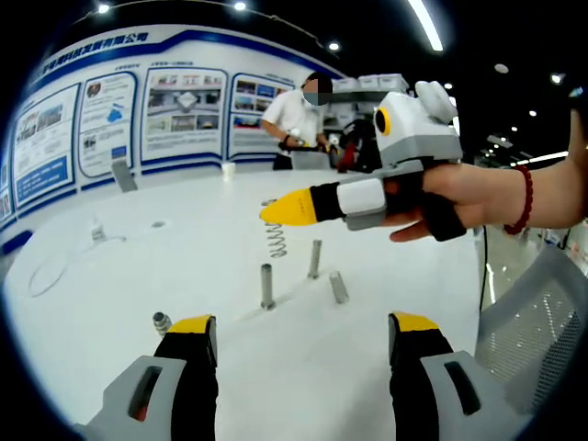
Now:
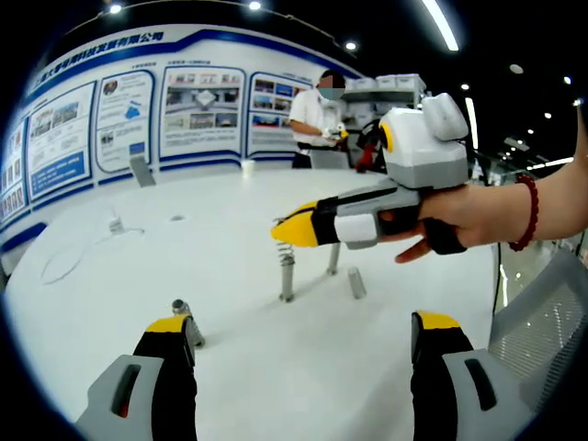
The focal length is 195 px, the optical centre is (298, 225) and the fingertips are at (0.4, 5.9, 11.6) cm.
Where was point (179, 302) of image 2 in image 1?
[160, 315]
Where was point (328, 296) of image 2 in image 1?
[310, 302]
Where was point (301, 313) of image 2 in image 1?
[283, 321]
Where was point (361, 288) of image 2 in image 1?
[343, 292]
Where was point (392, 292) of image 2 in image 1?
[375, 294]
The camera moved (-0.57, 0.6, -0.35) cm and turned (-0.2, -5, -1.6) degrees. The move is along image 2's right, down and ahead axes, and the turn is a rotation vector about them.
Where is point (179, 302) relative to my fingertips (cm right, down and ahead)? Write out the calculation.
Same point in image 1: (160, 315)
Lens distortion: too large to triangulate
Depth by eye ~ 12.7 cm
Right of the camera ~ -9.6 cm
Down from the camera ~ 6.3 cm
From the fingertips = (right, down, depth) - fingertips = (-9.6, 6.3, 12.7) - (0.4, 5.9, 11.6) = (-10.0, 0.4, 1.1) cm
Between the fingers? no
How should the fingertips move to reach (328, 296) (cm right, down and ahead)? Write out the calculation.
Same point in image 1: (310, 302)
Lens distortion: small
With the camera's turn undone = (310, 302) rotated by (0.2, 5, 1.6) degrees = (325, 302)
Disparity in y = 302 - 296 = 6 px, too small to triangulate
Depth by eye ~ 23.0 cm
Right of the camera ~ 3.7 cm
Down from the camera ~ 8.9 cm
From the fingertips = (right, down, depth) - fingertips = (3.7, 8.9, 23.0) - (0.4, 5.9, 11.6) = (3.3, 3.0, 11.4) cm
Between the fingers? no
